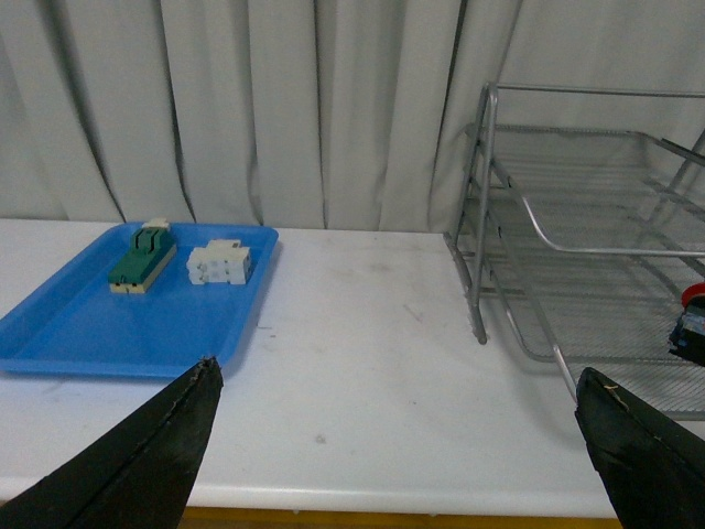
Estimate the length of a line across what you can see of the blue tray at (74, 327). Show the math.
Physical size ≈ 26.0 cm
Edges: (30, 296), (254, 303)
Size in pixels = √((254 − 30)² + (303 − 296)²) = 224 px
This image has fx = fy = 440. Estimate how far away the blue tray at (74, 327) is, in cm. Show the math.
Distance from the camera = focal length × physical size ÷ size in pixels = 440 × 26.0 ÷ 224 = 51.1 cm
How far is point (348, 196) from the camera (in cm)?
69.6
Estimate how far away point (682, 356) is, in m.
0.352
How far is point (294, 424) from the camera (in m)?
0.401
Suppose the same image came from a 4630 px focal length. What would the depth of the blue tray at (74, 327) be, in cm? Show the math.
Distance from the camera = focal length × physical size ÷ size in pixels = 4630 × 26.0 ÷ 224 = 537.4 cm
